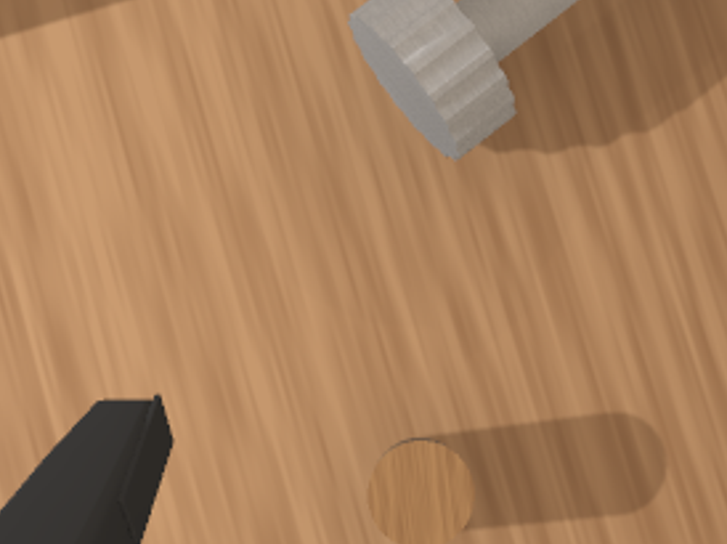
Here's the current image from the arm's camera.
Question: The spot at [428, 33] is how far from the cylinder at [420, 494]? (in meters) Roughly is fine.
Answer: 0.09

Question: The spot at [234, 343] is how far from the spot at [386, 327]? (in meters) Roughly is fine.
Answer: 0.03

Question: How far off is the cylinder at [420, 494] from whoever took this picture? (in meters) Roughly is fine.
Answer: 0.22

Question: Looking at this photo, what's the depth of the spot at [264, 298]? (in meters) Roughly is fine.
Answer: 0.25

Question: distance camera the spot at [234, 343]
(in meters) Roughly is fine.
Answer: 0.25

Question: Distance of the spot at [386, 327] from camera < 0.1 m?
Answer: No

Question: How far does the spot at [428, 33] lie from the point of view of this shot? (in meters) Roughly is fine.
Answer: 0.21

